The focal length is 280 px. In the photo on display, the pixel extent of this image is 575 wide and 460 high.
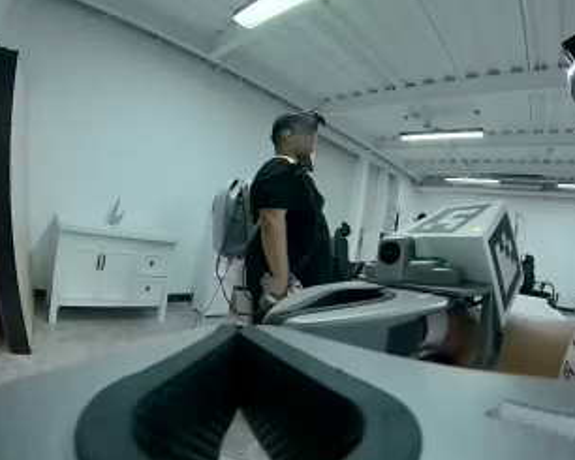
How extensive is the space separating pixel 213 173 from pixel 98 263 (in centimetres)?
143.3

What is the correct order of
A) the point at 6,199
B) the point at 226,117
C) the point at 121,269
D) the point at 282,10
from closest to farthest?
the point at 6,199, the point at 282,10, the point at 121,269, the point at 226,117

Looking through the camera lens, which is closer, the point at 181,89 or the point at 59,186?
the point at 59,186

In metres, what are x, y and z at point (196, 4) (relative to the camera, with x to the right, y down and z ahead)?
(-0.683, -1.858, 1.807)

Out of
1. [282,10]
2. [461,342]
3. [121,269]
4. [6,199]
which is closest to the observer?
[461,342]

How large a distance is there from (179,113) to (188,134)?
21.9cm

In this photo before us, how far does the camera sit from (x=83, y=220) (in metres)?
1.912

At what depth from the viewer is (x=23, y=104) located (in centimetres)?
119.5

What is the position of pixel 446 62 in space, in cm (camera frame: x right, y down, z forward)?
(148.5, -142.7, 219.4)

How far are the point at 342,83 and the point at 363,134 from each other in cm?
148.6

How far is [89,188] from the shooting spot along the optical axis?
1904mm

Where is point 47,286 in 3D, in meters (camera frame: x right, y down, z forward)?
(-1.878, 0.521, 1.773)

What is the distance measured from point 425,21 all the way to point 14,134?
2.827m

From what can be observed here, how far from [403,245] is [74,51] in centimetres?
266.4

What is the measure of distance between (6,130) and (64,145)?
867 millimetres

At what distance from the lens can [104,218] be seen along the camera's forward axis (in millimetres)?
2032

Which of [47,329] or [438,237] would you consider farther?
[47,329]

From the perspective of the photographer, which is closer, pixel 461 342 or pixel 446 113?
pixel 461 342

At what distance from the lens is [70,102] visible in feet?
5.456

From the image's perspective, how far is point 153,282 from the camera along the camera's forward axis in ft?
6.781

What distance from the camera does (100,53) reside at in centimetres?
174.2

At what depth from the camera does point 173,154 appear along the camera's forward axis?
239.3 centimetres

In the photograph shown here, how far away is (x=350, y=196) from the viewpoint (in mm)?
4650
